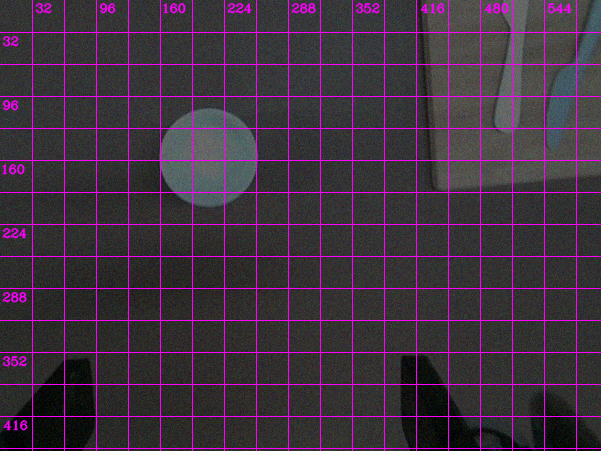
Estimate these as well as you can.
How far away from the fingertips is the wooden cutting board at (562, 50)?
About 0.446 m from the wooden cutting board at (562, 50).
